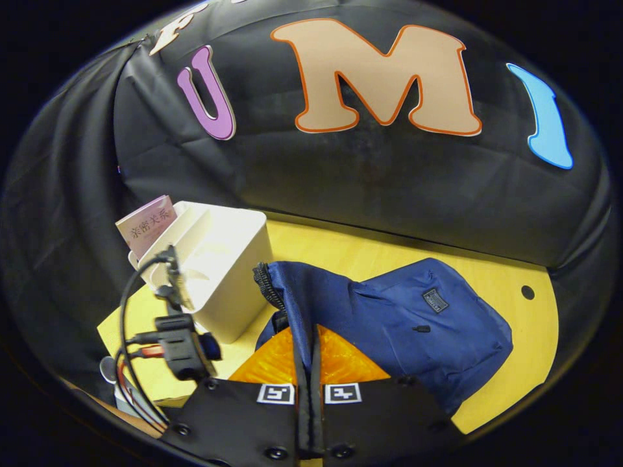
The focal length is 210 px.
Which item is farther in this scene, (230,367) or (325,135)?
(325,135)

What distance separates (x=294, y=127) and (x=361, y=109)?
150 millimetres

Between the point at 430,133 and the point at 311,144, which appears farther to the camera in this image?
the point at 311,144

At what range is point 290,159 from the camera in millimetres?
465

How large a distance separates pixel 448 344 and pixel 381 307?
5.93 inches

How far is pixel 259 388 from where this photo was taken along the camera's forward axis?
0.06 m

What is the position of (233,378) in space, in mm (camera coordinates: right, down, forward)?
(-35, 75, 68)

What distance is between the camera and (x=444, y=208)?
410 millimetres

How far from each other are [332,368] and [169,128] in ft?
2.56

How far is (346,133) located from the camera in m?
0.37

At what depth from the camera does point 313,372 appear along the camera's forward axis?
78mm

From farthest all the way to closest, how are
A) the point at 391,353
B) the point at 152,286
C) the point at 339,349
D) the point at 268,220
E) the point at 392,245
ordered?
the point at 268,220
the point at 392,245
the point at 152,286
the point at 391,353
the point at 339,349

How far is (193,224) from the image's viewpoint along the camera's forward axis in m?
0.42

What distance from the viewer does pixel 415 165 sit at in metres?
0.36

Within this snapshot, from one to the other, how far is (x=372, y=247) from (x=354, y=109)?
1.253ft

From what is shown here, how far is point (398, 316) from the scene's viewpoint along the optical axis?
311 millimetres

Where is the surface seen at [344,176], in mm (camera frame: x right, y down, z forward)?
(75, -147, 456)

